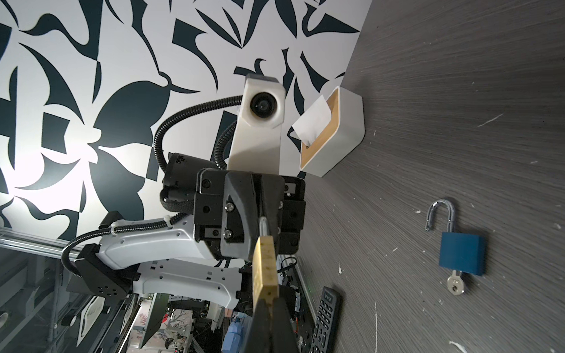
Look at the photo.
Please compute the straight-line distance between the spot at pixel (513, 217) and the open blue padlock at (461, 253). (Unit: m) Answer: 0.05m
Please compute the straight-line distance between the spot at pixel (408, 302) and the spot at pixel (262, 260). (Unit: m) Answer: 0.26m
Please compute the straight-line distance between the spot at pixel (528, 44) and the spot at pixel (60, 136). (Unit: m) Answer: 0.93m
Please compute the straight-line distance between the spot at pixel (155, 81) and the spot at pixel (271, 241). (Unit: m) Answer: 0.66m
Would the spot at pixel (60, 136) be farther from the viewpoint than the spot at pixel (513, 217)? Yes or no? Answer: yes
